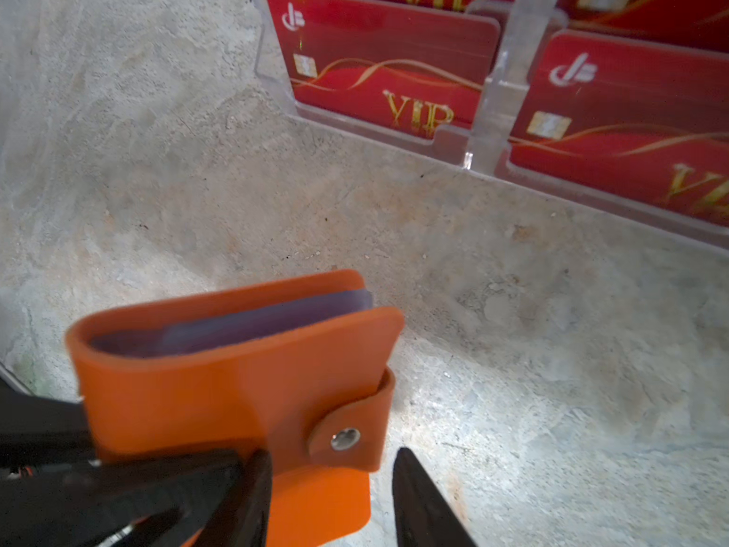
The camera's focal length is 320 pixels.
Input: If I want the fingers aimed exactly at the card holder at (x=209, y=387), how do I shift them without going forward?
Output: Left by 0.9 in and up by 1.6 in
